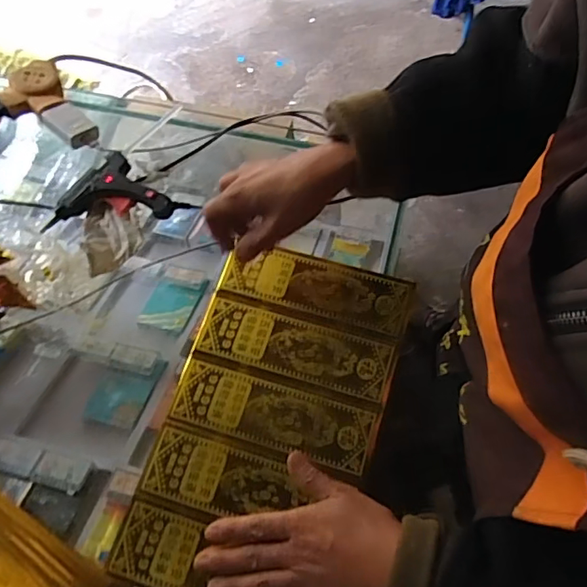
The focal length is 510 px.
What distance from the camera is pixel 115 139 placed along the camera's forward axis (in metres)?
0.907

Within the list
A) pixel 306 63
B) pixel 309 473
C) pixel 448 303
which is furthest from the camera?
pixel 306 63

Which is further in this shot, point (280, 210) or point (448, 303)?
point (448, 303)

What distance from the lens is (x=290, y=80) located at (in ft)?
5.317

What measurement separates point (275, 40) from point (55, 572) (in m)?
1.593

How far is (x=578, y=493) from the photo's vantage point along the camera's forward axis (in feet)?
0.882

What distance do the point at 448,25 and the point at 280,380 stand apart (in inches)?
61.88

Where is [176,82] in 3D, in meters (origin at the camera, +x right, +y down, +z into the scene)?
(-0.380, -0.696, 1.663)

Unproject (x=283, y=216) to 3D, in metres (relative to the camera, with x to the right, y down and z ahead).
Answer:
(-0.007, -0.064, 0.418)

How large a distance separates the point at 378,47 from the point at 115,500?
5.049ft

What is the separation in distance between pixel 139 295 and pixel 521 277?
57.0 centimetres

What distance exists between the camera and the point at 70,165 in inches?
33.21

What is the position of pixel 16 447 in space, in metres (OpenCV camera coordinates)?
(-0.296, 0.164, 0.594)

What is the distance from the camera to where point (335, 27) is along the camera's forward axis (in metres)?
1.656

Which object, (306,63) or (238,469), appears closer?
(238,469)

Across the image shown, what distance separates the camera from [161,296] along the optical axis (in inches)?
28.37

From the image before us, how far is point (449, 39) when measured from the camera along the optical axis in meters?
1.629

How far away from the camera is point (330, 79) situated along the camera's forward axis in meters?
1.594

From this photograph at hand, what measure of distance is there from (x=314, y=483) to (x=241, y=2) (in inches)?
68.81

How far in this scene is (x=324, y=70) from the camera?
5.281 ft

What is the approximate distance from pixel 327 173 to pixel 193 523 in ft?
1.060

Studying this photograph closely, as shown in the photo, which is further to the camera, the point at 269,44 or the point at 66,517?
the point at 269,44

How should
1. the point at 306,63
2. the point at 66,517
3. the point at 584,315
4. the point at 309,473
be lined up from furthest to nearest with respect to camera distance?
the point at 306,63 → the point at 66,517 → the point at 309,473 → the point at 584,315
